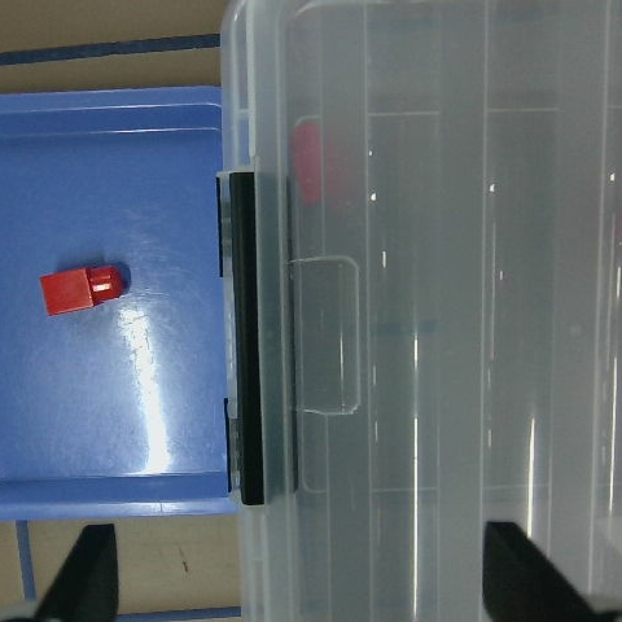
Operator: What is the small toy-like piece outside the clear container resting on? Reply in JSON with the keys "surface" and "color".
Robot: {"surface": "tray", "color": "blue"}
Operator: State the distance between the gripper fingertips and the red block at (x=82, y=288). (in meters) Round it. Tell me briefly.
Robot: 0.34 m in a straight line.
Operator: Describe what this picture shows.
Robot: A small red block lies in a blue tray next to a large translucent plastic container with a black strip along its edge, and a blurry red shape shows through the plastic.
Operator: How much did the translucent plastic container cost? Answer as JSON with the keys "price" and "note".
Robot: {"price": null, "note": "The photo doesn't show what the container cost, so I can't tell."}
